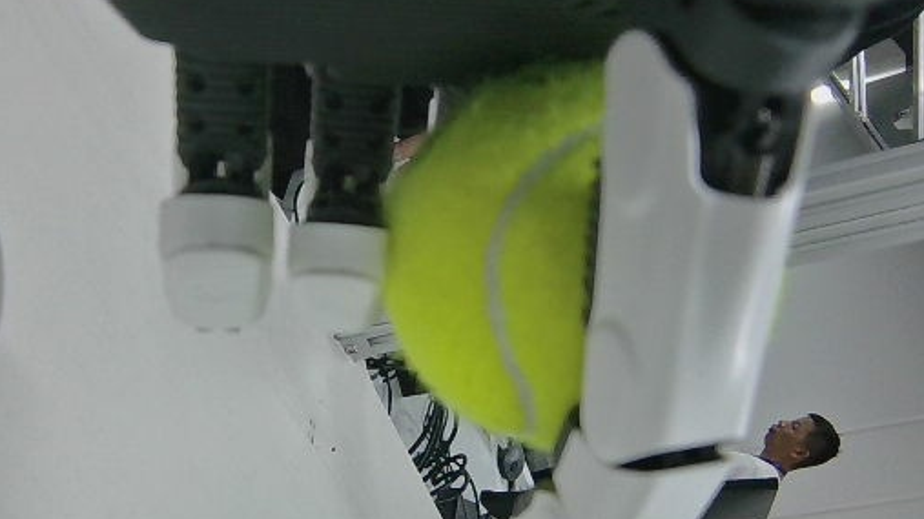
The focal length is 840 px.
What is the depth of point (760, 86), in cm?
7.4
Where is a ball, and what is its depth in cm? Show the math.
Location: (503, 295)
Edges: (474, 423), (500, 79)
Apparent span = √((500 − 474)² + (423 − 79)²) = 345 px
True span ≈ 5.1 cm
Depth = focal length × true span ÷ apparent span = 840 × 5.1 ÷ 345 = 12.4 cm
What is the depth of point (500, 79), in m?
0.111
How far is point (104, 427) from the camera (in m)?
0.392
